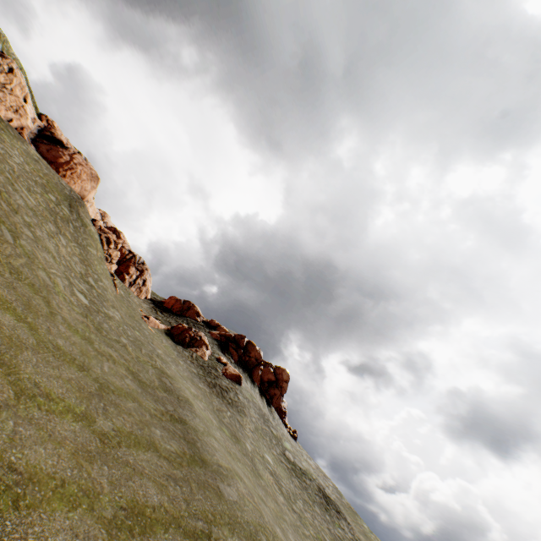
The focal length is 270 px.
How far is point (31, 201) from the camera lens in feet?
67.2

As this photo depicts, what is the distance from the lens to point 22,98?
37.3 metres

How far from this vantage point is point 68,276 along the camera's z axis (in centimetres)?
1867

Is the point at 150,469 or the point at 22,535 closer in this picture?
the point at 22,535

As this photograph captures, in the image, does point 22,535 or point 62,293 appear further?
point 62,293

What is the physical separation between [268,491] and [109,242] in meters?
32.0

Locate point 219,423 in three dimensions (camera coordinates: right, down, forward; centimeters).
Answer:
(-404, 1211, 2134)

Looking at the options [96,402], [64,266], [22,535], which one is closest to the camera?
[22,535]

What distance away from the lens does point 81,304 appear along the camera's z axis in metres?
17.7

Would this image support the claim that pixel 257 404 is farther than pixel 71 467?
Yes

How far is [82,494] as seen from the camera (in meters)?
6.74

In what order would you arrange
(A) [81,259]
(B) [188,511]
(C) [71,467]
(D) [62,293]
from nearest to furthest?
(C) [71,467]
(B) [188,511]
(D) [62,293]
(A) [81,259]

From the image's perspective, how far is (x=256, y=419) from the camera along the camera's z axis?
2967cm

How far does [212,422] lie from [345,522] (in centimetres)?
1770

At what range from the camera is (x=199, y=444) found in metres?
14.0

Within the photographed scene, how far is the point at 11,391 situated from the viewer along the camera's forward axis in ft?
24.3

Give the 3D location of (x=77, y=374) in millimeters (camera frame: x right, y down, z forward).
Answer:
(-7832, 4199, 10969)

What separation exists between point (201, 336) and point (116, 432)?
90.9 ft

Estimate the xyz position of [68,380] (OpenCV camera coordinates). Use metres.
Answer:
(-7.55, 4.11, 10.09)

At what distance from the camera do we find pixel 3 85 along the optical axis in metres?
34.4

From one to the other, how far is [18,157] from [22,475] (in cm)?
2898

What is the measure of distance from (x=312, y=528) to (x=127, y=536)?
63.9ft

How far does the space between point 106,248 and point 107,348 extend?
22.4m
